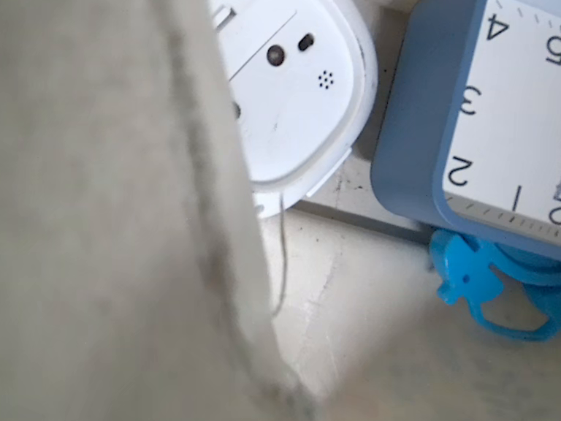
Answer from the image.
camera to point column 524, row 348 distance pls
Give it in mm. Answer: 306
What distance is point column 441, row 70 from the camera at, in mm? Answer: 216
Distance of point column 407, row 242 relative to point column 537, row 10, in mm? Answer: 126
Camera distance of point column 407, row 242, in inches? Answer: 11.5
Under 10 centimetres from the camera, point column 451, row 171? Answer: No
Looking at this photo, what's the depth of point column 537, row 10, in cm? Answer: 21.0
